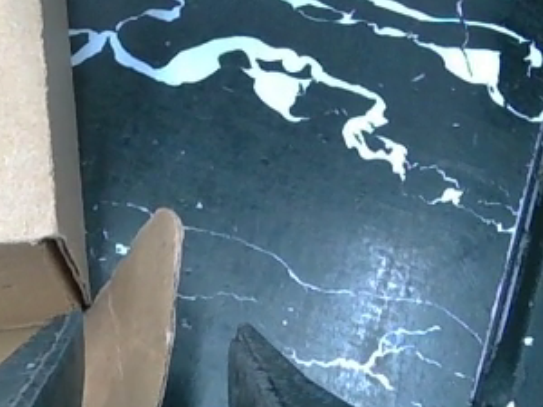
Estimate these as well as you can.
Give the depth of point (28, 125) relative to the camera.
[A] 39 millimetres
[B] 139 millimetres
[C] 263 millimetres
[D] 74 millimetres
[B]
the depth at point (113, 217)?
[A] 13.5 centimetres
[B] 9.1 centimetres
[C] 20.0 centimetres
[C]
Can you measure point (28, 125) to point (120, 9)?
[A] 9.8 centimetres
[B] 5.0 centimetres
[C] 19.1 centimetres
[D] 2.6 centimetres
[A]
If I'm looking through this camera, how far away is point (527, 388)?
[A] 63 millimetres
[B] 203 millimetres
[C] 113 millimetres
[B]
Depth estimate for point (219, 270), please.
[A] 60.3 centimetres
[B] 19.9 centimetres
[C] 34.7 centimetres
[B]
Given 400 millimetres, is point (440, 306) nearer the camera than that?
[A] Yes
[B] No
[A]
